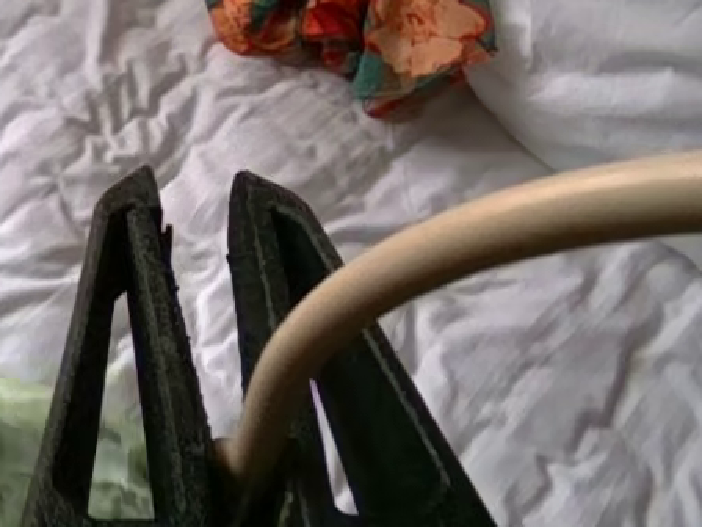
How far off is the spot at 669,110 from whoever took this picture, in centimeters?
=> approximately 86.3 cm
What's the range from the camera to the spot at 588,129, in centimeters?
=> approximately 89.7 cm
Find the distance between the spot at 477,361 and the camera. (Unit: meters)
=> approximately 0.827 m
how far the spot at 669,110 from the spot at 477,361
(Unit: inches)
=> approximately 9.8 in
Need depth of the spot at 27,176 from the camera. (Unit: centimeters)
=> approximately 76.8 cm
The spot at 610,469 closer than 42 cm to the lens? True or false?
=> false
